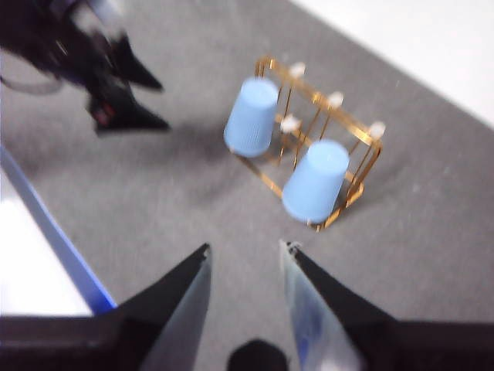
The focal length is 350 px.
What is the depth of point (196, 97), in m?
0.689
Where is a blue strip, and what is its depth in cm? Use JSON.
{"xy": [74, 260], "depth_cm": 49.4}
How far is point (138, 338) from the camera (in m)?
0.062
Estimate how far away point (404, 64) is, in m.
0.811
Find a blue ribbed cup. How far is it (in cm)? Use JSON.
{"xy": [248, 133], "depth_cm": 53.0}
